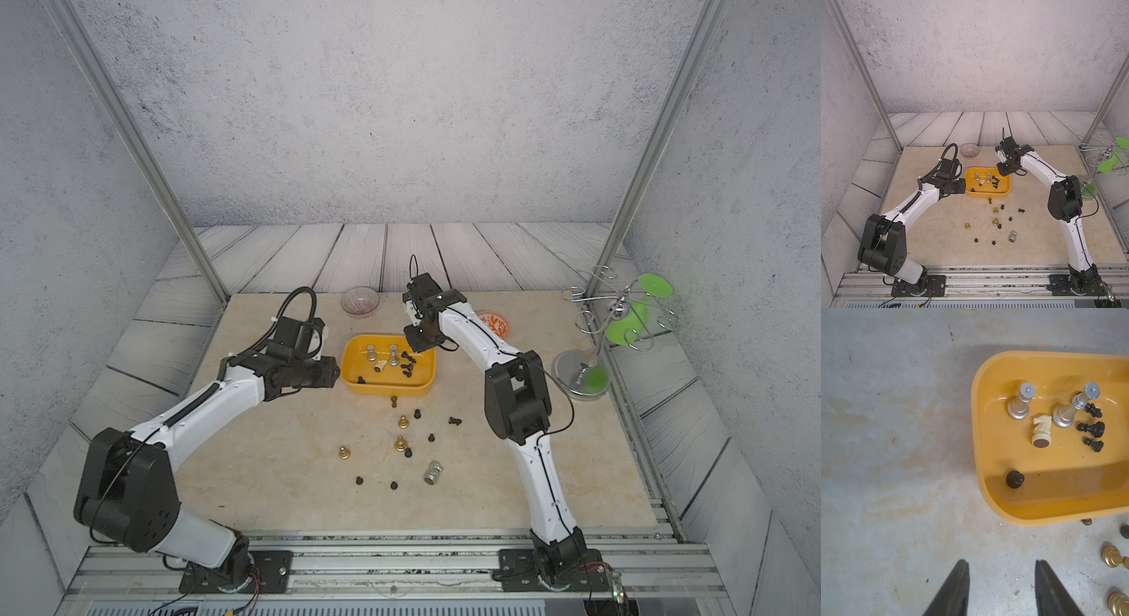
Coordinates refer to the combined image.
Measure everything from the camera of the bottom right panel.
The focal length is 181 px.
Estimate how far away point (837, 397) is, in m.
0.207
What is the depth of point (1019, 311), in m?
0.270
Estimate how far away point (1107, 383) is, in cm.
24.2
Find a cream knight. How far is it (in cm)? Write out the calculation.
Position in the image: (1041, 430)
Edge pixels: (1041, 448), (1042, 415)
Span in pixels = √((1042 - 1041)² + (448 - 415)²) = 33 px
True span ≈ 4.1 cm
Distance = focal length × true span / span in pixels = 181 × 4.1 / 33 = 22.5 cm
